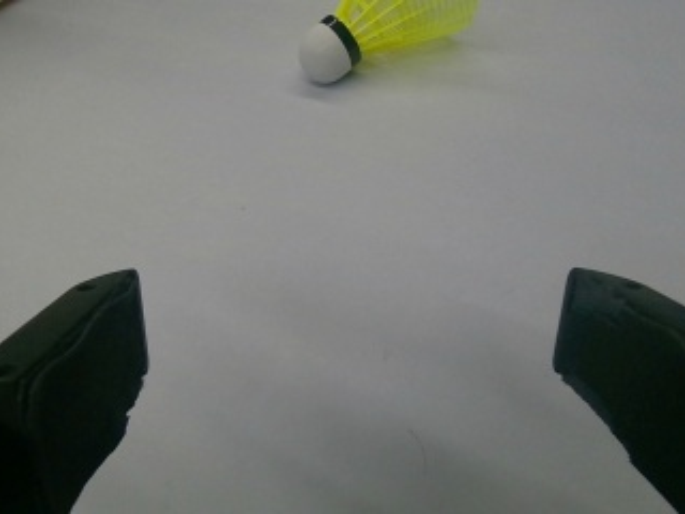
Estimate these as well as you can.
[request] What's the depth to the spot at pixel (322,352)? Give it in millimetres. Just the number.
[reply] 144
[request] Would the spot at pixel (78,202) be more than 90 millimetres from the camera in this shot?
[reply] yes
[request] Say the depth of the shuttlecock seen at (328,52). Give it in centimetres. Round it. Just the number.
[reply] 22
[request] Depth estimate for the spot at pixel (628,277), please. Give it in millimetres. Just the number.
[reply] 155
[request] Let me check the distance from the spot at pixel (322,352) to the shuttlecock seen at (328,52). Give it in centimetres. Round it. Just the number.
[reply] 14
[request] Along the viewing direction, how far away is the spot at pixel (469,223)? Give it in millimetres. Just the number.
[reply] 172
